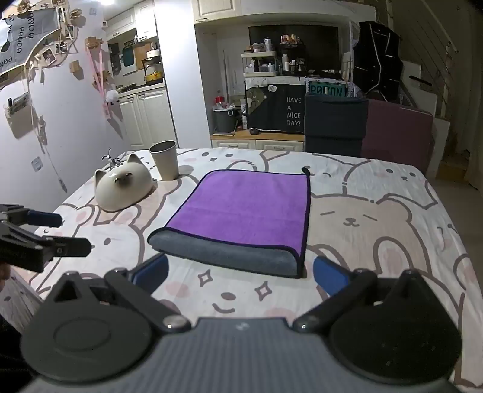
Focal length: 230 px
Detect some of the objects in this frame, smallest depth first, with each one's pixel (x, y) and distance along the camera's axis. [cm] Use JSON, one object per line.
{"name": "purple towel", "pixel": [248, 220], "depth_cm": 47.3}
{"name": "white cat-shaped container", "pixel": [119, 188], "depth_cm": 52.4}
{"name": "metal cup", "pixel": [163, 153], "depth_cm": 58.2}
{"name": "dark chair", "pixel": [337, 125], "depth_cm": 115.2}
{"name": "black jacket", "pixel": [378, 66], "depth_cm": 137.9}
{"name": "maroon sofa", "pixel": [396, 133], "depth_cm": 154.6}
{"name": "green license plate", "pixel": [315, 87], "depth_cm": 177.4}
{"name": "gray trash bin", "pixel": [226, 120], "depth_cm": 228.5}

